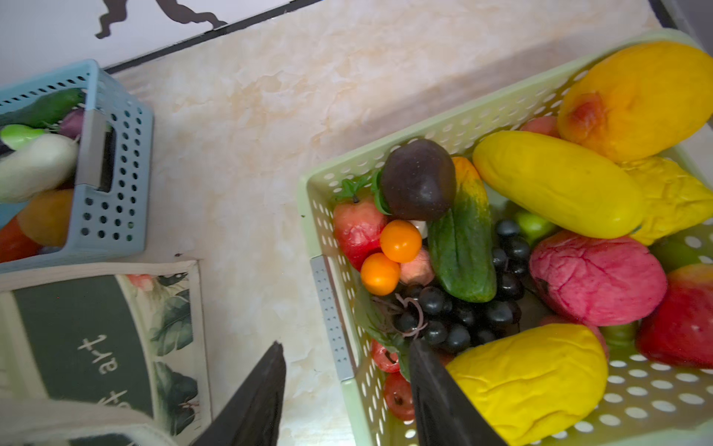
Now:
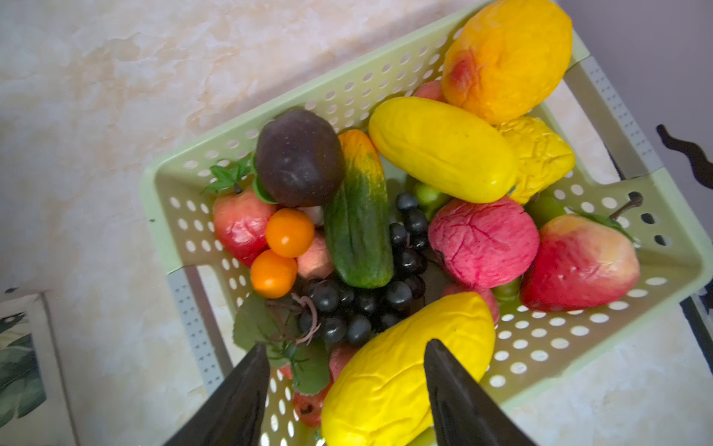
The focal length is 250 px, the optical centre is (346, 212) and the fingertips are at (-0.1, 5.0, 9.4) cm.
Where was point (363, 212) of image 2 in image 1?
[471, 231]
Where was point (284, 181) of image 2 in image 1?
[409, 197]
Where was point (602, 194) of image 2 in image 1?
out of view
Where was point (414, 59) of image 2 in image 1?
[530, 98]
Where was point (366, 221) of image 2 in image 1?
[474, 240]
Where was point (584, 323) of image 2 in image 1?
out of view
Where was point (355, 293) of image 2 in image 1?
[453, 304]
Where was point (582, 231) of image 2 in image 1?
out of view
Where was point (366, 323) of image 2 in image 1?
[465, 333]
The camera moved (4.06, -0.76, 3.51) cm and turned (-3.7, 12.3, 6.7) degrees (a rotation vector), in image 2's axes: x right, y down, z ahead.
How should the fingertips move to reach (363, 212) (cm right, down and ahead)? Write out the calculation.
Match in image 1: (471, 231)
Lens distortion: small
Corrected for the turn = (471, 231) rotated by (3.7, -12.3, -6.7) degrees = (410, 203)
Disparity in x = 410 - 363 = 47 px
Pixels from centre = 410 - 346 = 64 px
Depth = (focal length * move right - pixels from centre * move ahead) / disparity = (250 * 4.06 - 64 * 3.51) / 47 = (1015 - 224.64) / 47 = 790.36 / 47 = 16.8 cm
Right of the camera = (x - centre x) * depth / focal length = (363 - 346) * 16.8 / 250 = 1.1 cm
Down from the camera = (y - centre y) * depth / focal length = (212 - 212) * 16.8 / 250 = 0.0 cm
From the fingertips = (right, down, depth) - fingertips = (1.1, 0.0, 16.8) - (-0.1, 5.0, 9.4) = (1.2, -5.0, 7.4) cm
Between the fingers? no
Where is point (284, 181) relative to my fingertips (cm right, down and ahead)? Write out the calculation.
Match in image 1: (409, 197)
Lens distortion: small
Corrected for the turn = (409, 197) rotated by (3.7, -12.3, -6.7) degrees = (351, 177)
Disparity in x = 351 - 284 = 67 px
Pixels from centre = 351 - 346 = 5 px
Depth = (focal length * move right - pixels from centre * move ahead) / disparity = (250 * 4.06 - 5 * 3.51) / 67 = (1015 - 17.55) / 67 = 997.45 / 67 = 14.9 cm
Right of the camera = (x - centre x) * depth / focal length = (284 - 346) * 14.9 / 250 = -3.7 cm
Down from the camera = (y - centre y) * depth / focal length = (181 - 212) * 14.9 / 250 = -1.8 cm
From the fingertips = (right, down, depth) - fingertips = (-3.7, -1.8, 14.9) - (-0.1, 5.0, 9.4) = (-3.6, -6.8, 5.5) cm
Between the fingers? no
